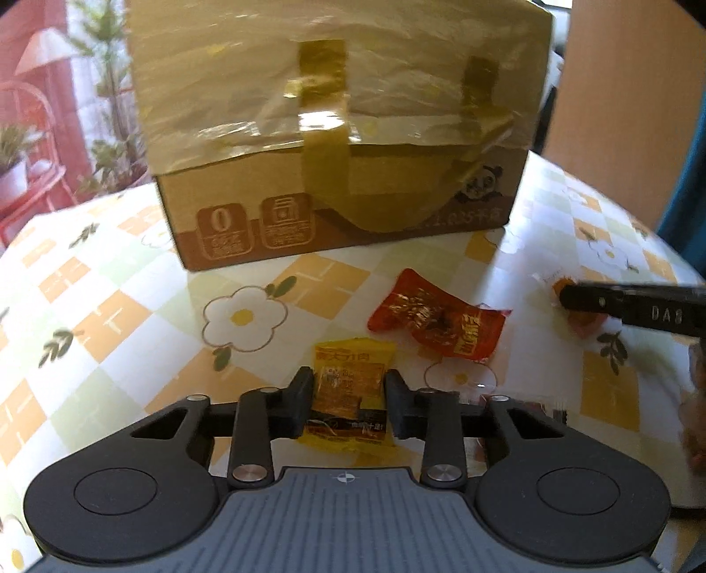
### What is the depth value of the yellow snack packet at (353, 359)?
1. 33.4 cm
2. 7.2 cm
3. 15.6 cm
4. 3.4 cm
3.

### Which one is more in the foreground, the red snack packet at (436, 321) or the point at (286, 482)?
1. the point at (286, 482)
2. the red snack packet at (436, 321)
1.

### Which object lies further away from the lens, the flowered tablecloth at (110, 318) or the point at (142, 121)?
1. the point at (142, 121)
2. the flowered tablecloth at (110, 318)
2.

